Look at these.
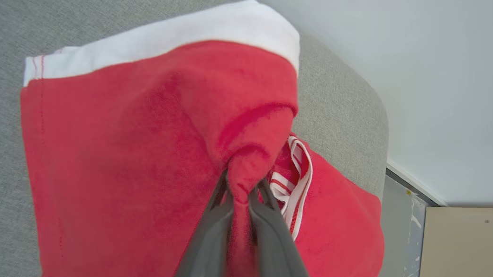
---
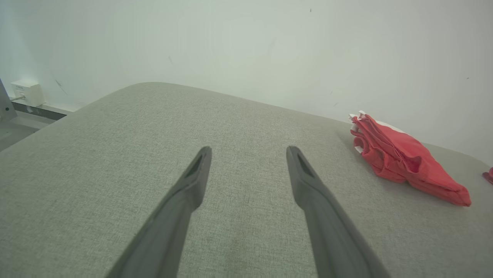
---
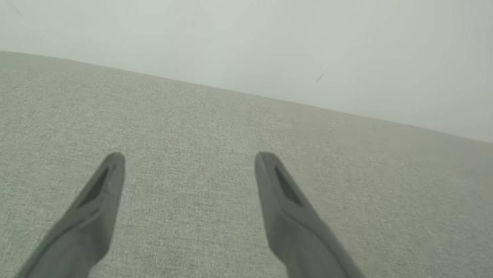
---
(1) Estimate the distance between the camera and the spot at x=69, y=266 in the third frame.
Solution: Roughly 2.6 in.
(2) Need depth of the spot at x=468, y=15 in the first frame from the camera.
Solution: I'd estimate 14.4 in.
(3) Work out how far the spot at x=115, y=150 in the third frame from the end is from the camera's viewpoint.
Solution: Roughly 5.7 in from the viewpoint.
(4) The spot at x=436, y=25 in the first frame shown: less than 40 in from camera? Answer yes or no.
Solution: yes
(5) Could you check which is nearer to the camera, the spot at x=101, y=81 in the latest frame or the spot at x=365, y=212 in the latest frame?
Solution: The spot at x=365, y=212 in the latest frame.
